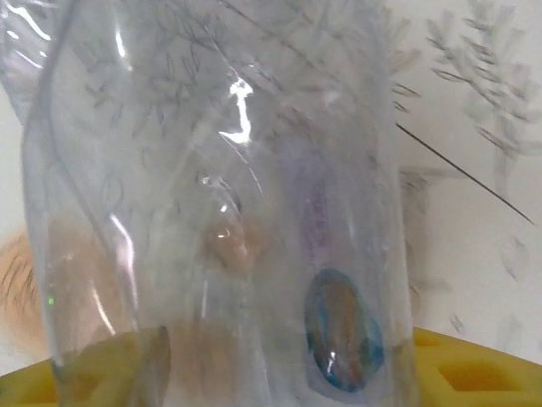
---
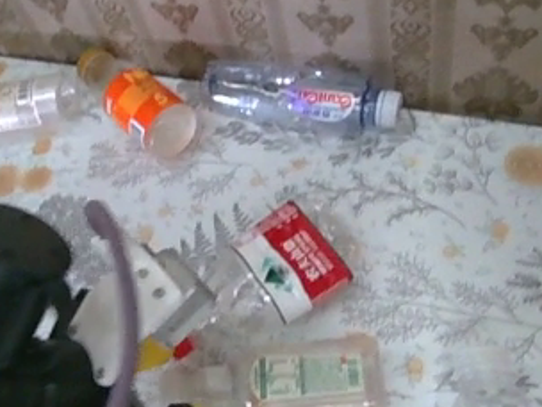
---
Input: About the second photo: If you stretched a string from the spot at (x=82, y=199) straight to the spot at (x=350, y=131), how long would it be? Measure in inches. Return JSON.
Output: {"value_in": 10.3}
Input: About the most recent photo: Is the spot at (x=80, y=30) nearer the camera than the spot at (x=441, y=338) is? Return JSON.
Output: {"value": false}
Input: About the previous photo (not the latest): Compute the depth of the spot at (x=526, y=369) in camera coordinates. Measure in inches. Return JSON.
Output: {"value_in": 2.7}
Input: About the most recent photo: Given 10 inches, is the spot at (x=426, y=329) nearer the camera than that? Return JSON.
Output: {"value": false}
